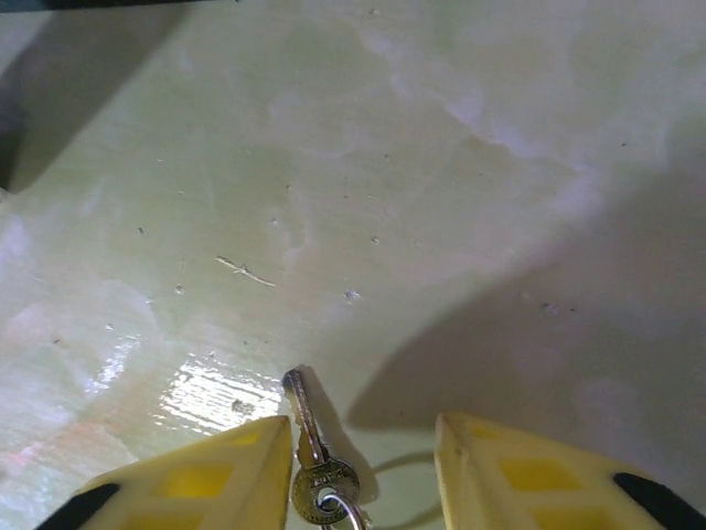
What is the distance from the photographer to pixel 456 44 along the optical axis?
95mm

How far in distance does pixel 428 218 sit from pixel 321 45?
4.9 cm

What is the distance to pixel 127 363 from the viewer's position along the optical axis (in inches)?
4.36

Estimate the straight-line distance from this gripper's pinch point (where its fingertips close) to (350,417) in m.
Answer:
0.006

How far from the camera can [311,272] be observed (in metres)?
0.10

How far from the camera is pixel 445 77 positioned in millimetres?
95

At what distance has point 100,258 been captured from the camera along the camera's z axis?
0.11 meters

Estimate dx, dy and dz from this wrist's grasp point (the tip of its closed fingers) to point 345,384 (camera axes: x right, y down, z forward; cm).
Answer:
(-0.4, -0.9, 0.5)

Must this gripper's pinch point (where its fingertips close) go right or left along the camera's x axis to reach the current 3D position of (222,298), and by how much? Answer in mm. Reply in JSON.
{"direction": "left", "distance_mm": 35}

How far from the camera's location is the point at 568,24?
0.09 meters

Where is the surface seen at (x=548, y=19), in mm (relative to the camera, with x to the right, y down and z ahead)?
(41, -53, 91)

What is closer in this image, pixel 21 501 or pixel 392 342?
pixel 392 342

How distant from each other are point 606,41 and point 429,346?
7.4cm

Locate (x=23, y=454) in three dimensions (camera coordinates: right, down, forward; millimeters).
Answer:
(-91, 52, 117)

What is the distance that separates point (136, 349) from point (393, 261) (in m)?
0.07

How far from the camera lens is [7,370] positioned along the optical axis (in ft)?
0.39

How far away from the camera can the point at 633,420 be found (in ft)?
0.28

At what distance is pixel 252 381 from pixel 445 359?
0.151 ft

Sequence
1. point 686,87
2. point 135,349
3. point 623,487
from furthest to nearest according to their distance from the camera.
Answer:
point 135,349 > point 686,87 > point 623,487

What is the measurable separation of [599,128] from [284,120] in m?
0.07

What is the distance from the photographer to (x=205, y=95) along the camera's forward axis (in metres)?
0.11

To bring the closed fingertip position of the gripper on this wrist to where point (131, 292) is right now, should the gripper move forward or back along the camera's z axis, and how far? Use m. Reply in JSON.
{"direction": "forward", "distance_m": 0.018}

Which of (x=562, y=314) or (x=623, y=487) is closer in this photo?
(x=623, y=487)

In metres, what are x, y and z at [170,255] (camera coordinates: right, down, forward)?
(-0.047, -0.003, 0.109)

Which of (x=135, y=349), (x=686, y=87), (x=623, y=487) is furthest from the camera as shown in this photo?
(x=135, y=349)

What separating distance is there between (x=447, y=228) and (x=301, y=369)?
4.7cm
